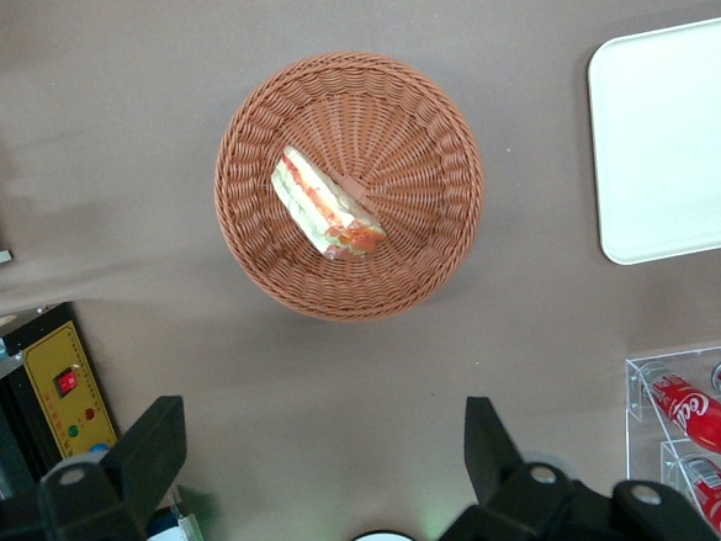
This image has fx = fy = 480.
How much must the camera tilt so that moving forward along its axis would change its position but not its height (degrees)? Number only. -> 75
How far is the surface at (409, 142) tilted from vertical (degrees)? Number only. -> 87
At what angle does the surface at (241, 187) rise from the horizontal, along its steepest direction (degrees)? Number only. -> 52
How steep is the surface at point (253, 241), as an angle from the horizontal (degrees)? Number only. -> 55
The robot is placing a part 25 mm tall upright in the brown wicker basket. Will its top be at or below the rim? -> yes
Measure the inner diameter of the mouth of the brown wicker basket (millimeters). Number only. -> 266
